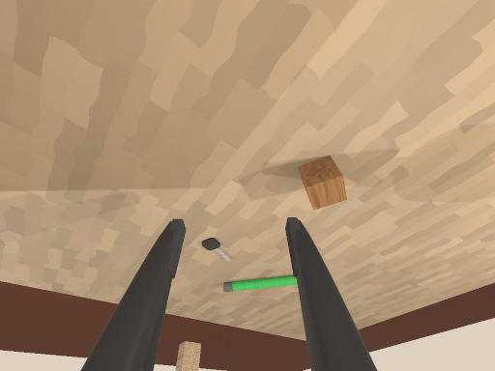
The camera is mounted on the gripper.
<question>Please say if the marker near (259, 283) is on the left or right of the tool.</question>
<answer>right</answer>
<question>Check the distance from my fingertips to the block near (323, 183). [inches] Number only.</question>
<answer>3.0</answer>
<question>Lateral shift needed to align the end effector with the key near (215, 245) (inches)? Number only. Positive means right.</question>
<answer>-1.2</answer>
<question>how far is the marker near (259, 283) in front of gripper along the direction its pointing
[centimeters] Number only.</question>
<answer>4.5</answer>
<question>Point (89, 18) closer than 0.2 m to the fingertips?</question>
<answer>yes</answer>
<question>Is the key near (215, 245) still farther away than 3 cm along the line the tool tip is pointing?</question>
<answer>yes</answer>
